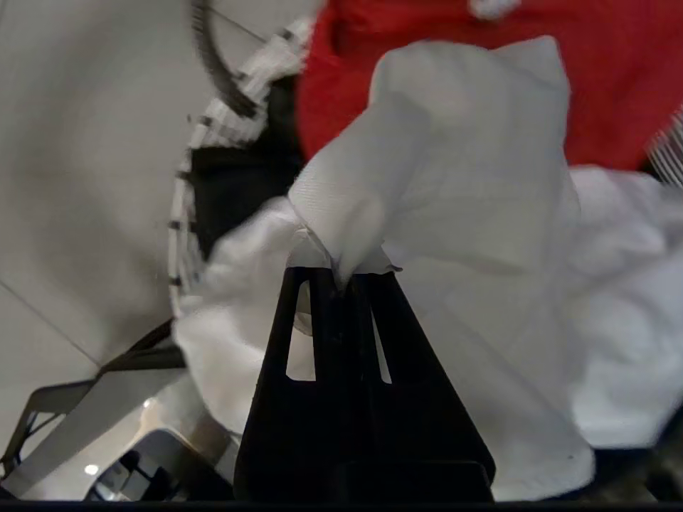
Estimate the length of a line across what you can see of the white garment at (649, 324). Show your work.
Real size ≈ 13.2 cm
Edges: (647, 446), (652, 179)
Size in the image = sqrt((652 - 647)^2 + (446 - 179)^2) = 267 px
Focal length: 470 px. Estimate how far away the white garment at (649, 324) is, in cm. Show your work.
Distance = focal length * real size / size in the image = 470 * 13.2 / 267 = 23.2 cm
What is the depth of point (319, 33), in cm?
27.7
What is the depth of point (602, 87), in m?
0.20
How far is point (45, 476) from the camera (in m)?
0.54
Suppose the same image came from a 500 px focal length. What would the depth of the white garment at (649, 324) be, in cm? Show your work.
Distance = focal length * real size / size in the image = 500 * 13.2 / 267 = 24.7 cm
